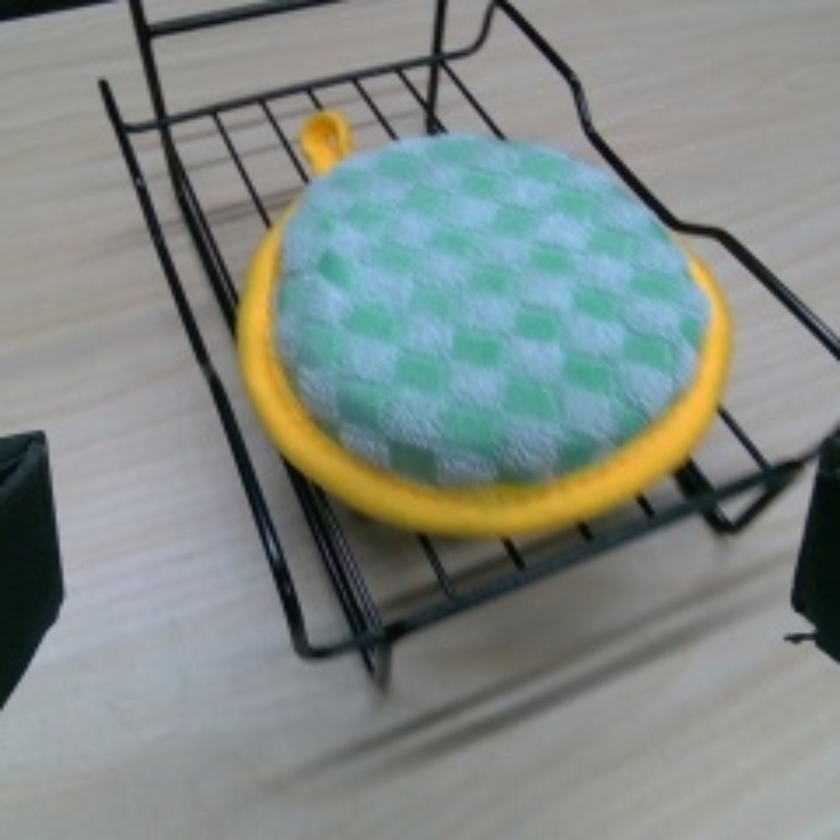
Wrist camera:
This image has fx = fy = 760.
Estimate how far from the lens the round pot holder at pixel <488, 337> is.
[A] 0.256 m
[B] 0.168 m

[B]

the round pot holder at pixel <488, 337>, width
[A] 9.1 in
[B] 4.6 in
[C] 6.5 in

[B]

